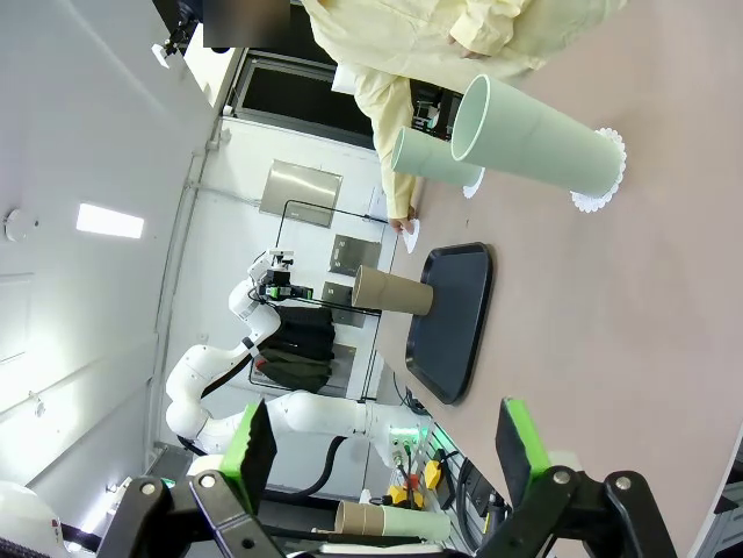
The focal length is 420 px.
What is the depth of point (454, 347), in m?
0.69
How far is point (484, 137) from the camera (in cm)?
33.4
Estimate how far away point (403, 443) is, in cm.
111.3
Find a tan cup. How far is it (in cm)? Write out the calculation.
Pixel: (377, 290)
Edges: (354, 285), (431, 302)
Span in pixels = √((431 − 354)² + (302 − 285)²) = 79 px
True span ≈ 16.2 cm
Distance = focal length × true span / span in pixels = 420 × 16.2 / 79 = 86.1 cm
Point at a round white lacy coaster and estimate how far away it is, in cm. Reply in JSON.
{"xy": [589, 204], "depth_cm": 40.7}
